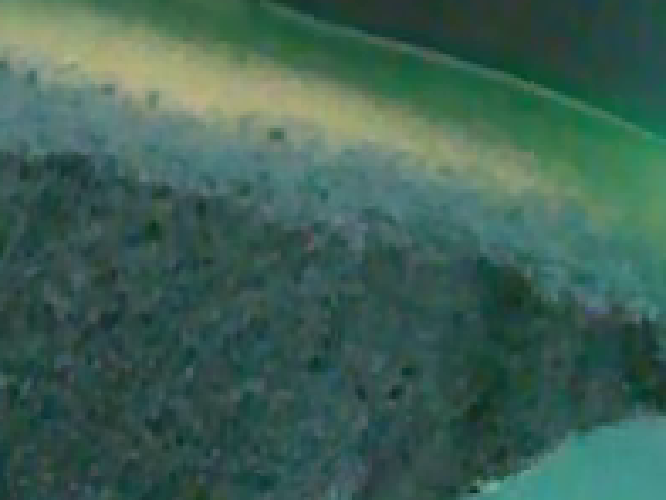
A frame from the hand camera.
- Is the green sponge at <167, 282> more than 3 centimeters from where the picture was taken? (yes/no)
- Yes.
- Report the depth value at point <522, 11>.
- ~8.3 centimeters.
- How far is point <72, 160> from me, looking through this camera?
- ~6.8 centimeters.
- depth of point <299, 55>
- ~7.7 centimeters.
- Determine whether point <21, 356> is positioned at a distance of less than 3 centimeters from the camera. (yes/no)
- No.
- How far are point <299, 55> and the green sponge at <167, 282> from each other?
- ~1.8 centimeters.
